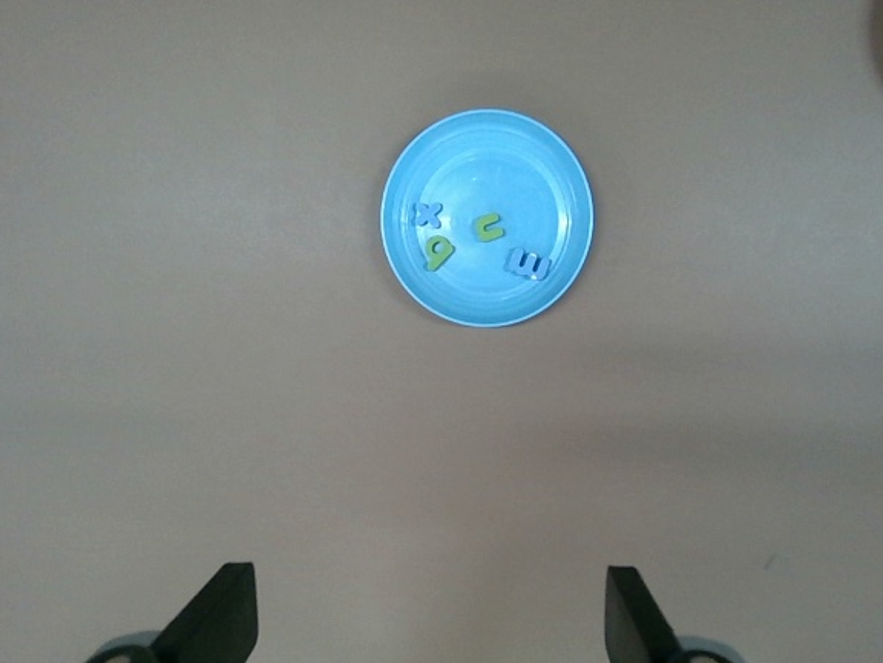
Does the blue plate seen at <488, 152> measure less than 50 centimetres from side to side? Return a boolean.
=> true
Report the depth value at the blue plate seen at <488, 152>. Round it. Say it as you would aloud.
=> fifty-seven centimetres
